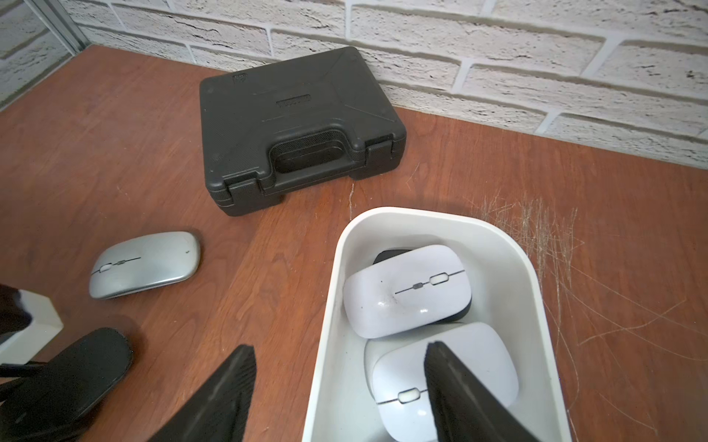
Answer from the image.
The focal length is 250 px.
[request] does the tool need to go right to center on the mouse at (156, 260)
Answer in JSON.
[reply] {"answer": false}
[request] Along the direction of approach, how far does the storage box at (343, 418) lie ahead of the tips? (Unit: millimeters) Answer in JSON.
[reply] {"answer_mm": 54}
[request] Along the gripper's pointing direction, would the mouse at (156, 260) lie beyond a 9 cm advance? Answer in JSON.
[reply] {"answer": true}
